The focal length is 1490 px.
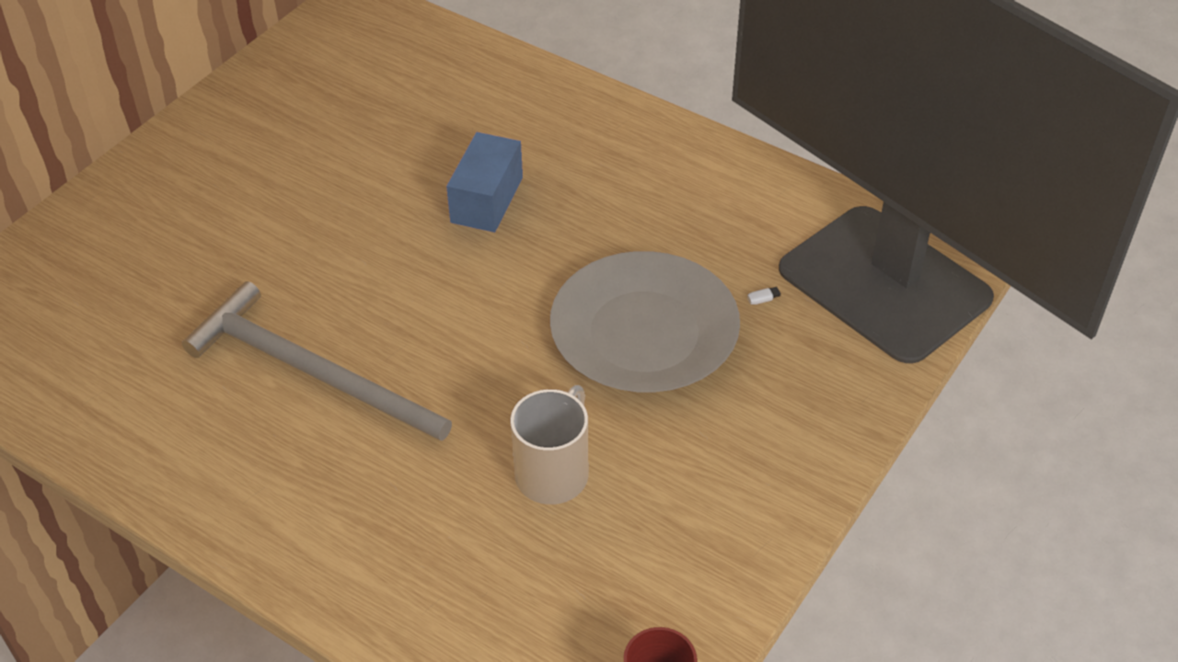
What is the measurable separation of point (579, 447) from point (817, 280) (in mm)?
421

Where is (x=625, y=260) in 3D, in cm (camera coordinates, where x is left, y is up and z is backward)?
(-4.4, 8.5, -180.0)

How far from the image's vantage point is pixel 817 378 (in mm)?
1703

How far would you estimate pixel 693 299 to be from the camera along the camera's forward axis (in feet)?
5.82

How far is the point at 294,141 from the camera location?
1.98 m

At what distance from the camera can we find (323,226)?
187.2 centimetres

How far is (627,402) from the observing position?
1681 millimetres

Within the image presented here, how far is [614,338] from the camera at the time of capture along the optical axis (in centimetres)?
173.9

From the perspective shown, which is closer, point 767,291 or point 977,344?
point 767,291

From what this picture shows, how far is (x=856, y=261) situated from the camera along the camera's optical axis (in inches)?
71.33

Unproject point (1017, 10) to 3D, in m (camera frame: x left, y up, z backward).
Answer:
(-0.408, 0.305, -1.420)

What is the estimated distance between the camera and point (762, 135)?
3.23 meters

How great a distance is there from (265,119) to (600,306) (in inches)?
22.45

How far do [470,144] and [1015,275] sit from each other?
68.9 cm

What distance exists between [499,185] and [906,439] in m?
0.58

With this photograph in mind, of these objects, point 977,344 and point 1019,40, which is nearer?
point 1019,40

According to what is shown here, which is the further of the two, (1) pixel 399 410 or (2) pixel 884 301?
(2) pixel 884 301

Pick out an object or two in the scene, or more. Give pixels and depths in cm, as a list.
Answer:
- plate [644,321]: 175.7 cm
- mug [550,429]: 161.7 cm
